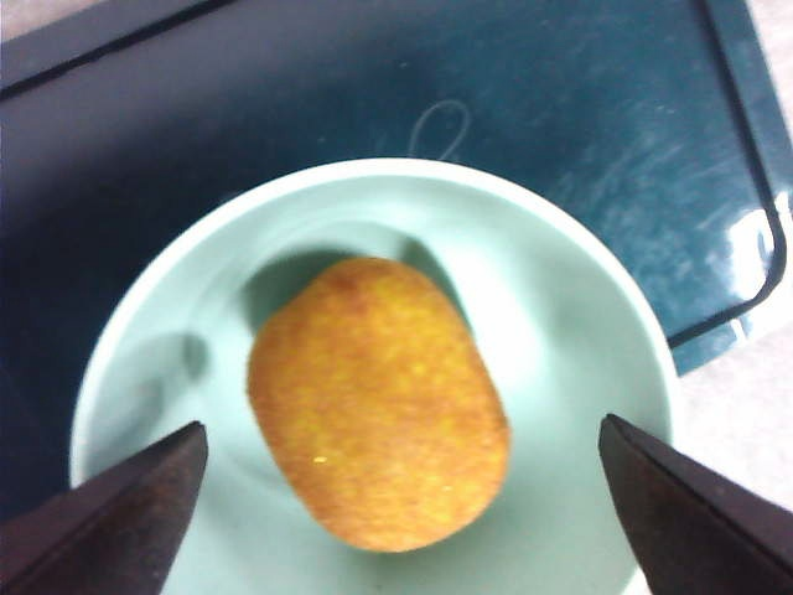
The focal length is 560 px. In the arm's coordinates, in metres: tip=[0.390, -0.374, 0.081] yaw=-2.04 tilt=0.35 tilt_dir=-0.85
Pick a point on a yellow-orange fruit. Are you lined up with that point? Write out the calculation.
Yellow-orange fruit: at (378, 402)
Going straight down, the gripper lands at: (409, 431)
Offset right in the picture ≈ -0.007 m
Offset up in the picture ≈ 0.008 m
Picture right, in the arm's axes = (cos(yaw), sin(yaw)) = (cos(-2.04), sin(-2.04)) = (-0.452, -0.892)
Picture up, in the arm's axes = (-sin(yaw), cos(yaw)) = (0.892, -0.452)
Move = offset right · picture right + offset up · picture up = -0.007 · (-0.452, -0.892) + 0.008 · (0.892, -0.452) = (0.010, 0.003) m
New position = tip + move = (0.390, -0.374) + (0.010, 0.003) = (0.400, -0.371) m
Distance to move = √(0.010² + 0.003²) = 0.010 m
Lined up (within 0.02 m)? 0.010 < 0.02, so yes
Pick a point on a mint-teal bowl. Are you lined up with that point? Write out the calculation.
Mint-teal bowl: at (582, 311)
Going straight down, the gripper lands at: (409, 431)
Offset right in the picture ≈ 0.043 m
Offset up in the picture ≈ 0.026 m
Picture right, in the arm's axes = (cos(yaw), sin(yaw)) = (cos(-2.04), sin(-2.04)) = (-0.452, -0.892)
Picture up, in the arm's axes = (-sin(yaw), cos(yaw)) = (0.892, -0.452)
Move = offset right · picture right + offset up · picture up = 0.043 · (-0.452, -0.892) + 0.026 · (0.892, -0.452) = (0.004, -0.050) m
New position = tip + move = (0.390, -0.374) + (0.004, -0.050) = (0.394, -0.424) m
Distance to move = √(0.004² + (-0.050)²) = 0.050 m
Lined up (within 0.02 m)? 0.050 ≥ 0.02, so no
